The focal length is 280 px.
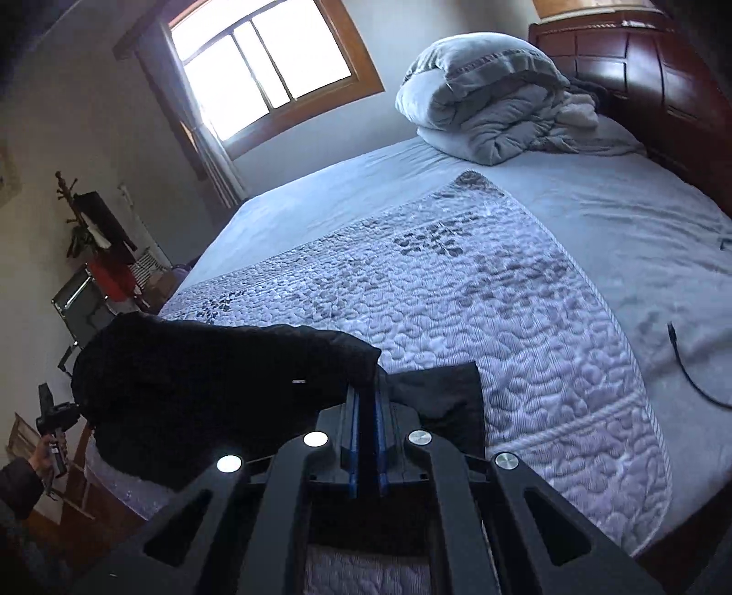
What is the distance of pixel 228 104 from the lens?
175.0cm

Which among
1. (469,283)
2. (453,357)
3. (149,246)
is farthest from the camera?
(149,246)

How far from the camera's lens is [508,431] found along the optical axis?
24.4 cm

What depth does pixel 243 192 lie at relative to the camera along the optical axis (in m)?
2.127

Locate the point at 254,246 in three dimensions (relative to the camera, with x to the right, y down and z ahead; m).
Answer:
(-0.451, -0.263, 1.048)

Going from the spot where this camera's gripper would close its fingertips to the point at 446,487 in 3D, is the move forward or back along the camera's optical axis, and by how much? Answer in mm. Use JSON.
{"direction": "back", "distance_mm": 72}

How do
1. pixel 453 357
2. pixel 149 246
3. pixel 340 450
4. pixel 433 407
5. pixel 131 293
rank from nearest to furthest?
pixel 340 450, pixel 433 407, pixel 453 357, pixel 131 293, pixel 149 246

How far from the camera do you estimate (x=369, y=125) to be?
1875 mm

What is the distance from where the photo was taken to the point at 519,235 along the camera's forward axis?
0.465 meters

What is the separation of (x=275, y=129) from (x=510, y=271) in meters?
2.331

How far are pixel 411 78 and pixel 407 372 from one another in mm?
1496

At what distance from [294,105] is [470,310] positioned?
7.613ft

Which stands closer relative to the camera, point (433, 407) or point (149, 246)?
point (433, 407)

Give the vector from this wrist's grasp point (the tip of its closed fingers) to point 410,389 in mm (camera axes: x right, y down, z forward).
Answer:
(50, 53, 182)

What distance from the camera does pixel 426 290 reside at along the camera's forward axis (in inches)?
18.05

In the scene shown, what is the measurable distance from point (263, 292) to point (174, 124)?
2492 mm

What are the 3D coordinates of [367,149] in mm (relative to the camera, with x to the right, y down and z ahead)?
(9, -1310, 2005)

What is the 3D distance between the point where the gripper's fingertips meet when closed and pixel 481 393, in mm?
202

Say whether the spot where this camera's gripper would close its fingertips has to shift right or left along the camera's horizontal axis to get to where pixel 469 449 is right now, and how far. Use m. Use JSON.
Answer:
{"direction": "right", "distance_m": 0.102}

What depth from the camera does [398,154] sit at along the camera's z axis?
1243 millimetres

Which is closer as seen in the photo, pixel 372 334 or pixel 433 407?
pixel 433 407

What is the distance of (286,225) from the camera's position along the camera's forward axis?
107.3 centimetres

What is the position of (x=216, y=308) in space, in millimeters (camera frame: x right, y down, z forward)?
(-446, -10, 754)

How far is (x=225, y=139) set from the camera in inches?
76.71

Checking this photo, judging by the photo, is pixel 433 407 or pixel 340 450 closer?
pixel 340 450

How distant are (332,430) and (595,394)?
0.301 meters

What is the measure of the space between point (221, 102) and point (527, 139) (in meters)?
2.439
